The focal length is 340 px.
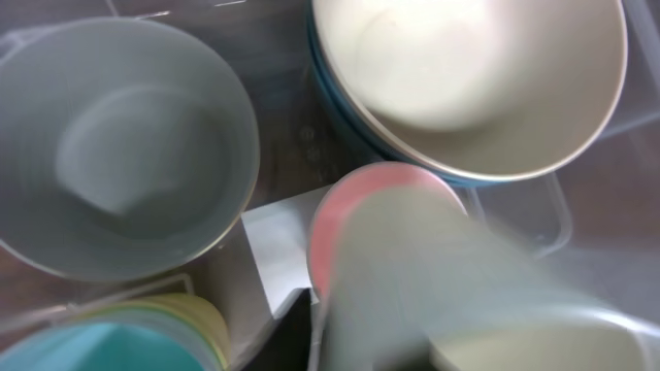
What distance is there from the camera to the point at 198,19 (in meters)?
0.228

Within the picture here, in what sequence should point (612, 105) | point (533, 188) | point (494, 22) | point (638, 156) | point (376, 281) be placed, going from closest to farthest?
point (376, 281)
point (612, 105)
point (494, 22)
point (533, 188)
point (638, 156)

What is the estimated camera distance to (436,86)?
224 millimetres

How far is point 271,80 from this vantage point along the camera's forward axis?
230mm

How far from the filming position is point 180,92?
194mm

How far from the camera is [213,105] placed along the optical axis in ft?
0.633

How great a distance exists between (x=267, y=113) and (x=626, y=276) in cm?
31.1

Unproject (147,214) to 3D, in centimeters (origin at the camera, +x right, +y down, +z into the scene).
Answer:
(-10.5, 1.6, 19.0)

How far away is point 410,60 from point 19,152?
22.2 cm

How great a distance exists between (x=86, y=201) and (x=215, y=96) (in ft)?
0.298

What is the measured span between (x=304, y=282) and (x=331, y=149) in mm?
91

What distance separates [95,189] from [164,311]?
100 millimetres

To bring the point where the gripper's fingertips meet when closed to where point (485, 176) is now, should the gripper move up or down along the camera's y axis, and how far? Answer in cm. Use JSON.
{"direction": "up", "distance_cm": 3.8}

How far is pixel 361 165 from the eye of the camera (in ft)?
0.767

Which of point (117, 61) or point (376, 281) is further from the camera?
point (117, 61)

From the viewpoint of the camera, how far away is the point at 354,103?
0.465 feet

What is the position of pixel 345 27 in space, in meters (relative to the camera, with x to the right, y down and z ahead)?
(0.009, -0.099, 0.209)

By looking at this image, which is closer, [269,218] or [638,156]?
[269,218]

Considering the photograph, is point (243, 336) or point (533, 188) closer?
point (243, 336)

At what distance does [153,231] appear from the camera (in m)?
0.187

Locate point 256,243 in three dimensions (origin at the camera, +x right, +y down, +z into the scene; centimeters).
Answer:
(-4.9, 3.7, 21.4)

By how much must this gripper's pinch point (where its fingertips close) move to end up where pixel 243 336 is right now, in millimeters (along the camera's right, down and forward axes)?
(-54, 59, 111)

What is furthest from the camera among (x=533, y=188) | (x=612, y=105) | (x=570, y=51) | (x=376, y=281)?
(x=533, y=188)

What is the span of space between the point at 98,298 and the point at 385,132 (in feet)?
0.631

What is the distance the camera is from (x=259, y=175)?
0.722ft

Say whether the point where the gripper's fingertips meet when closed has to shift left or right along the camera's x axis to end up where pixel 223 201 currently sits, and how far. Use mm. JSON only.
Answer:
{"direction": "left", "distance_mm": 60}

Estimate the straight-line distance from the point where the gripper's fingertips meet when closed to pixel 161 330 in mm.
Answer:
58
